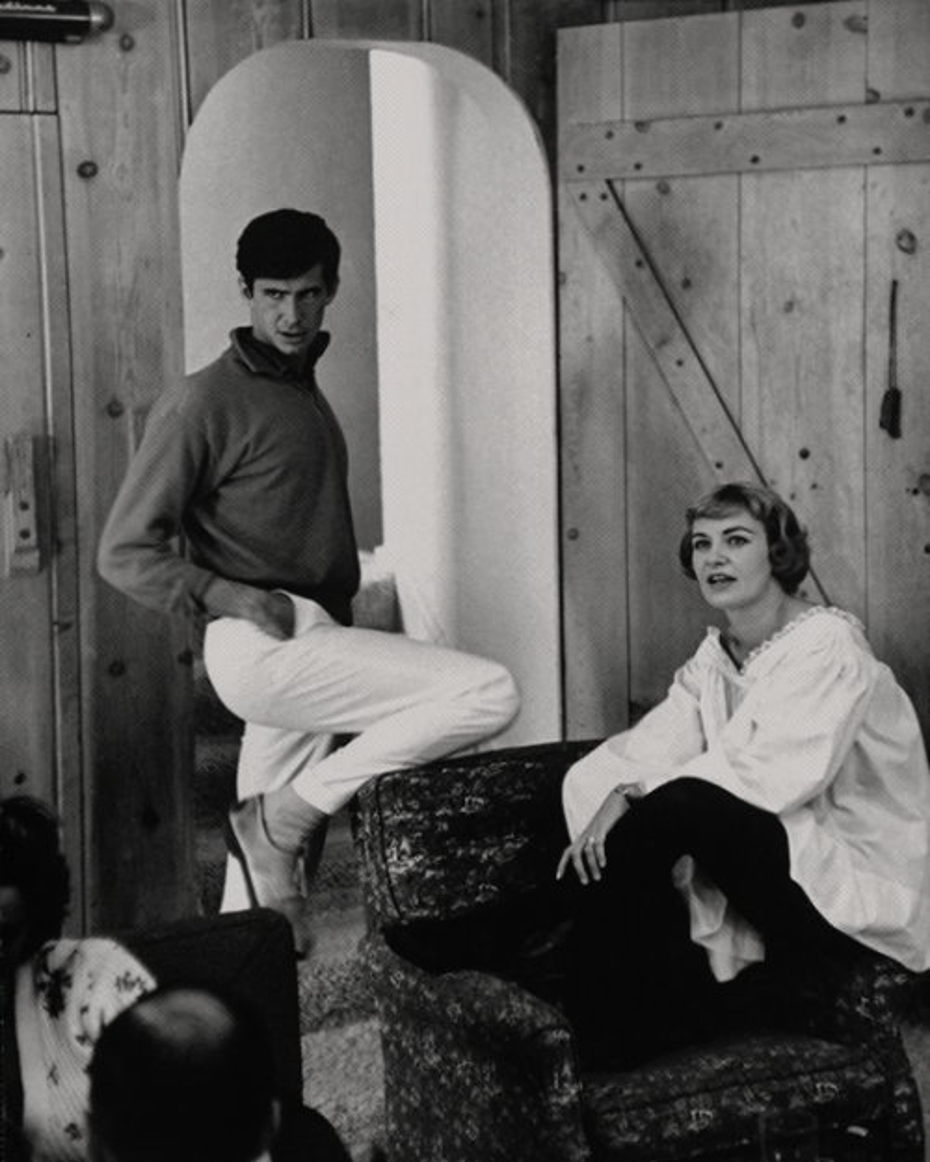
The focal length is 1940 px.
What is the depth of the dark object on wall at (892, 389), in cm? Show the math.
Endpoints: (891, 280), (891, 439)
True size ≈ 34.1 cm
Size in the image = 439 - 280 = 159 px
Depth = focal length * true size / size in the image = 1940 * 34.1 / 159 = 416.1 cm
